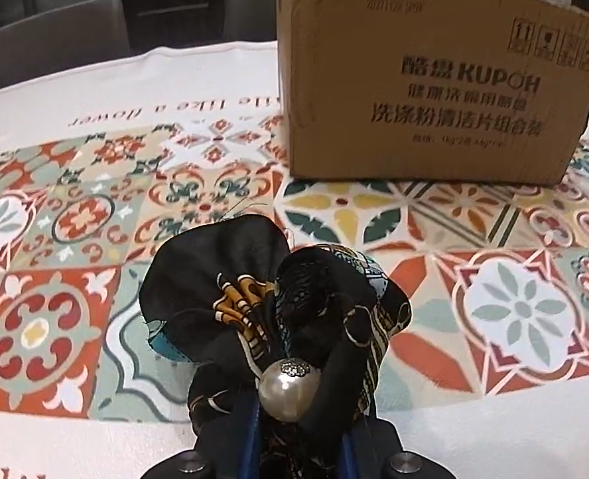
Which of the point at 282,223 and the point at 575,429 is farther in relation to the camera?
the point at 282,223

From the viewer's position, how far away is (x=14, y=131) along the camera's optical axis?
0.40m

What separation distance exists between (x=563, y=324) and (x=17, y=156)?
0.49 m

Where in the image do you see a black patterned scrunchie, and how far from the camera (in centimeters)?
[276,310], 10.2 centimeters

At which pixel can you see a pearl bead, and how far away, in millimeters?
(289, 383), 91 millimeters

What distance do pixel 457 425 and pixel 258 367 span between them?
0.356ft

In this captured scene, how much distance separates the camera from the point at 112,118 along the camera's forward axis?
0.39 metres

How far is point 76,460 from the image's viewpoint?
5.48 inches

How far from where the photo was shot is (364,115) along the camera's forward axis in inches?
9.79

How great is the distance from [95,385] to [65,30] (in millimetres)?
687

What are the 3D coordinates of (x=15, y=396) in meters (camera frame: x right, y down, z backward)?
(-0.142, 0.075, -0.159)

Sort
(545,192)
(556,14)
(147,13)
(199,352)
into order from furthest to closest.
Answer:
(147,13) → (545,192) → (556,14) → (199,352)

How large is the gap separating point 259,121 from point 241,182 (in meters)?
0.10

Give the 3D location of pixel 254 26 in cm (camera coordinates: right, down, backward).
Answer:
(-6.8, -36.9, -63.4)

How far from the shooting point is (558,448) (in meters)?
0.14

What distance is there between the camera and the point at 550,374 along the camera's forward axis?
170 mm

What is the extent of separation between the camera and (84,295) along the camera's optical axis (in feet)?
0.69

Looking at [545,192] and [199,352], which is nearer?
[199,352]

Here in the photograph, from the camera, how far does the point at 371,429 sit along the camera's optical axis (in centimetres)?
8.6
